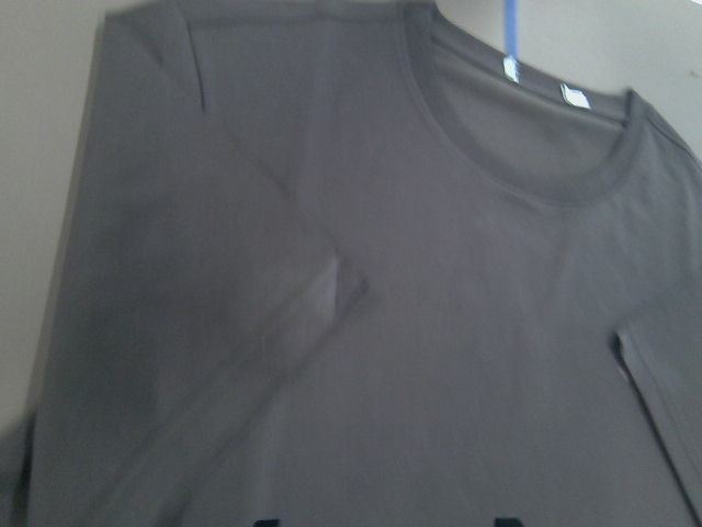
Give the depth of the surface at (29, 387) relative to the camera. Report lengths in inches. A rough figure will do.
8 inches, roughly.
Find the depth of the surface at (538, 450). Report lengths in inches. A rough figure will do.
Somewhere near 11 inches.
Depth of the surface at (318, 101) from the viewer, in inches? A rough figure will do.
Somewhere near 11 inches.
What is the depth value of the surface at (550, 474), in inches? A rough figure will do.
That's 11 inches.
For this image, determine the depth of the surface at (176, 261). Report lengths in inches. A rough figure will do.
Roughly 9 inches from the viewpoint.
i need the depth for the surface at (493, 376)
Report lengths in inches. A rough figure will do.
Around 11 inches.
